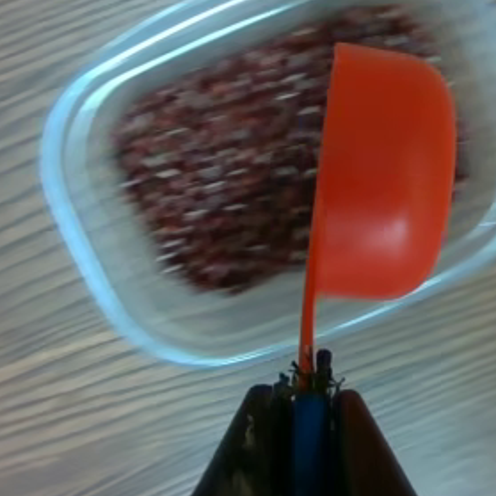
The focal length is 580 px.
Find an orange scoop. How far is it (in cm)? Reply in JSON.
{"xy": [384, 189], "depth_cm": 11.8}
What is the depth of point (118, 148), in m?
0.217
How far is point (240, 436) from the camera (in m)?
0.073
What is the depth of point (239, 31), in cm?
19.3
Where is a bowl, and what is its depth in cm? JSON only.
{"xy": [203, 328], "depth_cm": 21.2}
